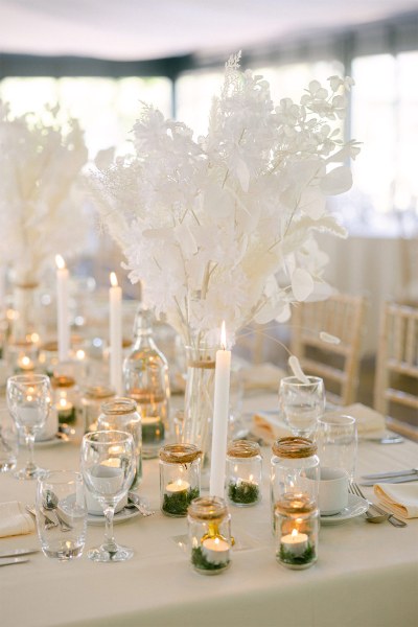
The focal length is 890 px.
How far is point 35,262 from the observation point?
9.46 feet

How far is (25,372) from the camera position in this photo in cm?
261

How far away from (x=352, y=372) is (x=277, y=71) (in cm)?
758

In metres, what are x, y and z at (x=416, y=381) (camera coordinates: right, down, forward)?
(1.36, 0.45, 5.83)

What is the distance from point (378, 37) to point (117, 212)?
7411 mm

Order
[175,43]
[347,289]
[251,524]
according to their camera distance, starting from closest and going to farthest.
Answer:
[251,524] < [347,289] < [175,43]

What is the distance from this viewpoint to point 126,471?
1408 millimetres

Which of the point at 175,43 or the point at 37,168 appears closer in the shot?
the point at 37,168

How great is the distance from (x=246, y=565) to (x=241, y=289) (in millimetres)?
506

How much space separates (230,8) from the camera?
28.0 ft

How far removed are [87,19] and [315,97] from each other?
26.9 ft

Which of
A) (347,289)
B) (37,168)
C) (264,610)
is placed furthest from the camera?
(347,289)

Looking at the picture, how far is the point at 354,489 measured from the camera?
1731 mm

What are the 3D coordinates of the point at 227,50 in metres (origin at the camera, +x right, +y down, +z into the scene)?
(0.22, -3.21, 10.89)

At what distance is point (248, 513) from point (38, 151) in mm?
1592

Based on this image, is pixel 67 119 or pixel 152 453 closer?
pixel 152 453

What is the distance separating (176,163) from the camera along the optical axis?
5.26 feet

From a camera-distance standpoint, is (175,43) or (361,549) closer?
(361,549)

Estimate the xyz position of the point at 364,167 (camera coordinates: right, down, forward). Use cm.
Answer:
(155, -146, 893)

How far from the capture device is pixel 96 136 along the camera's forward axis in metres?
11.9

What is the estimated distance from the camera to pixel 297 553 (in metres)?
1.37

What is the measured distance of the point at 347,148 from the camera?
1.69 metres

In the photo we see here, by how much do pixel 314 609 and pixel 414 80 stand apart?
7780mm
